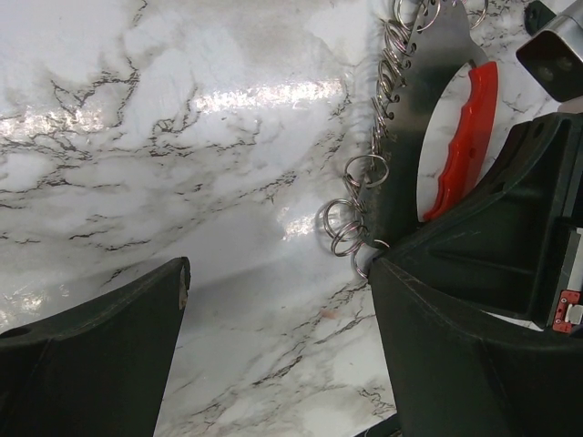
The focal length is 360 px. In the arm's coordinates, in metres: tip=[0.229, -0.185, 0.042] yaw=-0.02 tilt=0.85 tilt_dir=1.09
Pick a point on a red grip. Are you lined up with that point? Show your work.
Red grip: pixel (468, 146)
Spot straight below the gripper: (252, 253)
Offset right in the image ≈ 0.144 m
Offset up in the image ≈ 0.056 m
Image right, in the arm's axes = (cos(yaw), sin(yaw)) = (cos(-0.02), sin(-0.02)) = (1.000, -0.020)
Image up, in the arm's axes = (-sin(yaw), cos(yaw)) = (0.020, 1.000)
Move = offset right * image right + offset up * image up = 0.144 * (1.000, -0.020) + 0.056 * (0.020, 1.000) = (0.145, 0.053) m
Target = tip + move = (0.229, -0.185) + (0.145, 0.053) = (0.374, -0.132) m
Distance to move = sqrt(0.145^2 + 0.053^2) = 0.154 m
Lined up (within 0.02 m)? 0.154 >= 0.02, so no
